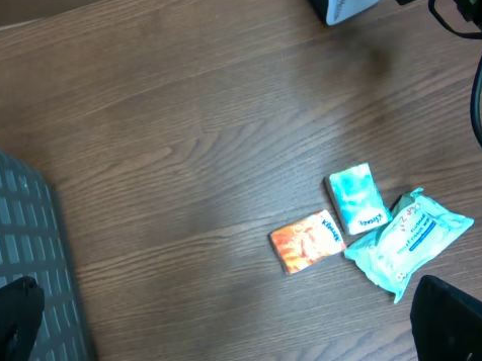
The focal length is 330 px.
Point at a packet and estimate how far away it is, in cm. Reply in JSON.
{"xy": [394, 250], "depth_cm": 36.8}
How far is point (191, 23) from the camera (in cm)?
47.1
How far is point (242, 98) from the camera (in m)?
0.444
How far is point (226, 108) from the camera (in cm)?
44.4
